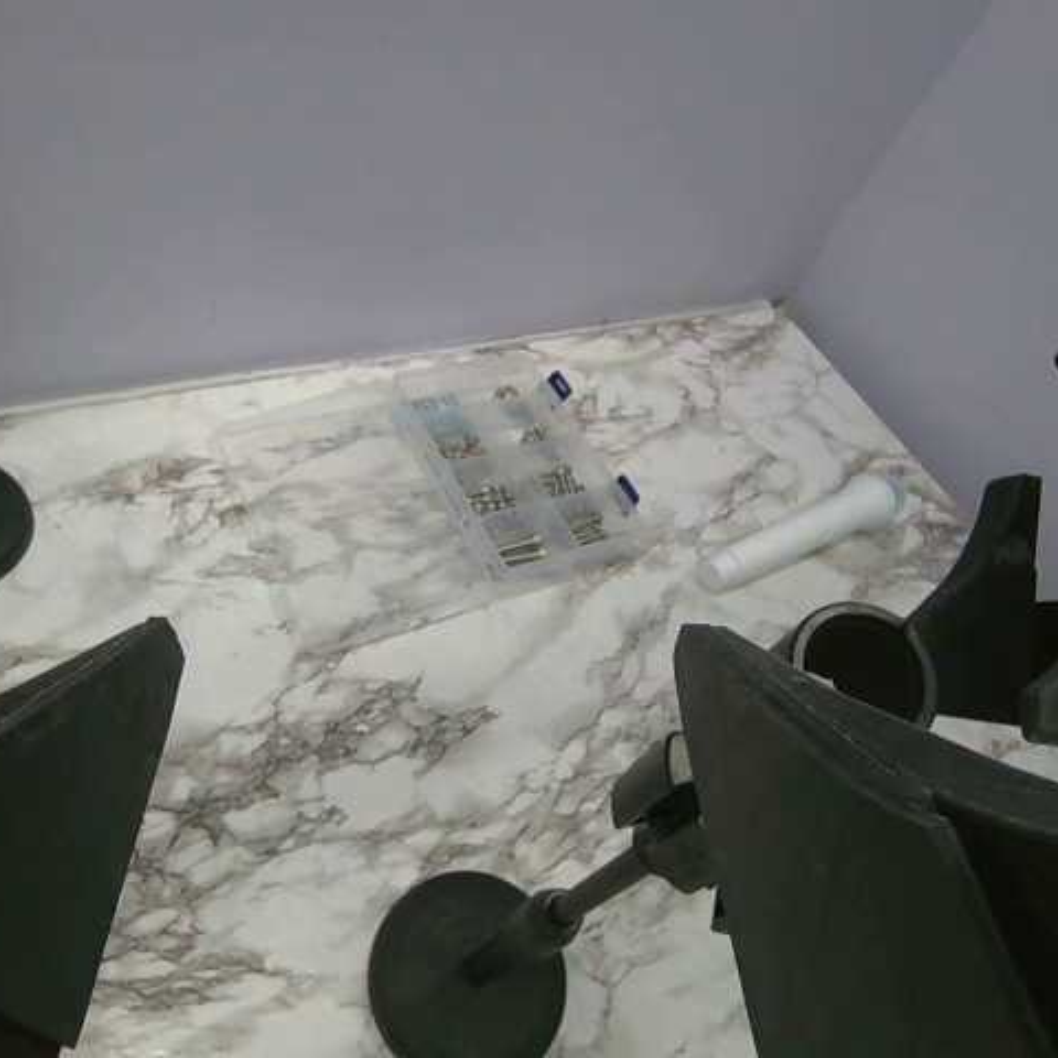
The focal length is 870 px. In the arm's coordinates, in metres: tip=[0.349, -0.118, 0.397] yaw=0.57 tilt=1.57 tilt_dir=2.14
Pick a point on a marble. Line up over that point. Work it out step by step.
Marble: pixel (327, 781)
Going straight down, the gripper lands at: (259, 1040)
Gap right in the image ~ 0.020 m
Gap up in the image ~ 0.137 m
Image right, in the arm's axes = (cos(yaw), sin(yaw)) = (cos(0.57), sin(0.57)) = (0.842, 0.540)
Image up, in the arm's axes = (-sin(yaw), cos(yaw)) = (-0.540, 0.842)
Move = gap right * image right + gap up * image up = 0.020 * (0.842, 0.540) + 0.137 * (-0.540, 0.842) = (-0.057, 0.126) m
Target = tip + move = (0.349, -0.118) + (-0.057, 0.126) = (0.292, 0.008) m
Distance to move = sqrt((-0.057)**2 + 0.126**2) = 0.138 m
Lined up before the move (within 0.02 m)? 0.138 >= 0.02, so no
